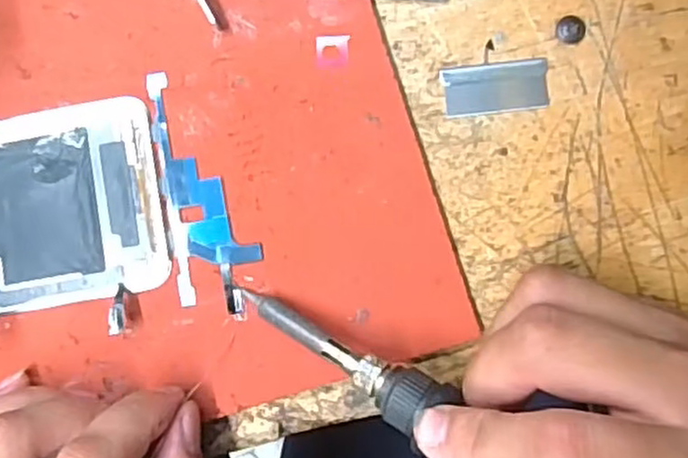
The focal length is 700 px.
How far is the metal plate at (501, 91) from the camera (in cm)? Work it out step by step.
Edges: (443, 93), (547, 82)
Real span ≈ 4.0 cm
Apparent span = √((547 − 443)² + (93 − 82)²) = 105 px
Depth = focal length × real span ÷ apparent span = 700 × 4.0 ÷ 105 = 26.7 cm
